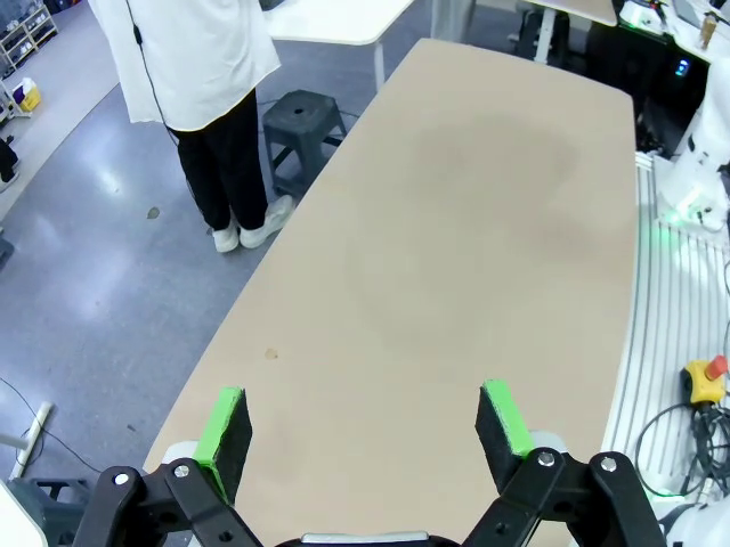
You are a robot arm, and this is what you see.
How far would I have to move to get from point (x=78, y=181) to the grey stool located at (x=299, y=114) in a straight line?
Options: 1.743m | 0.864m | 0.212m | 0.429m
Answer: 1.743m
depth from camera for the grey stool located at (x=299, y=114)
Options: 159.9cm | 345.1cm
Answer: 159.9cm
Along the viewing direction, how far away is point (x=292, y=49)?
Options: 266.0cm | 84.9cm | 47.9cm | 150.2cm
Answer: 266.0cm
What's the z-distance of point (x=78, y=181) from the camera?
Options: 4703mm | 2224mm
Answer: 2224mm
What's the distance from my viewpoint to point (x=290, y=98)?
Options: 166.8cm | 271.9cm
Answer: 166.8cm
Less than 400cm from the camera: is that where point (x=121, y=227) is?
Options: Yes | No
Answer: Yes
